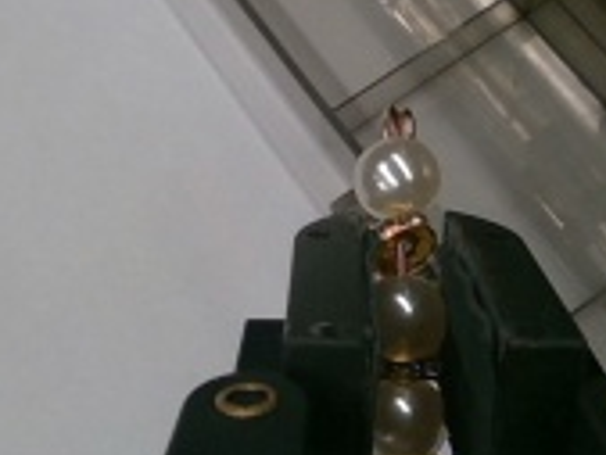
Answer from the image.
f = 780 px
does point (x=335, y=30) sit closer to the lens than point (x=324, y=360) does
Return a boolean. False
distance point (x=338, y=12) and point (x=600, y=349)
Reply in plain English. Looks like 113 millimeters.
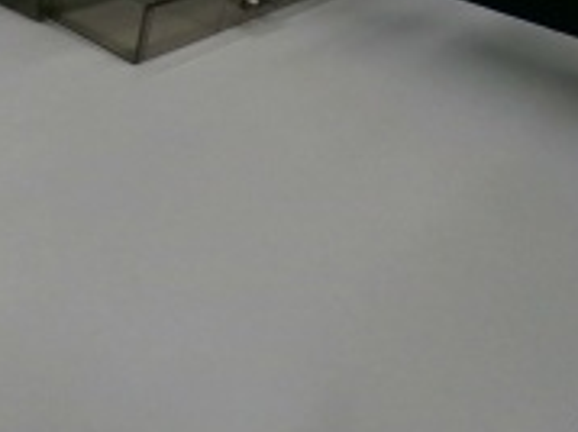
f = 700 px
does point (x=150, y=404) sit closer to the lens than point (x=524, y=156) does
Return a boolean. True
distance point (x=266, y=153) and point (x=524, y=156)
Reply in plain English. Looks like 143 millimeters.
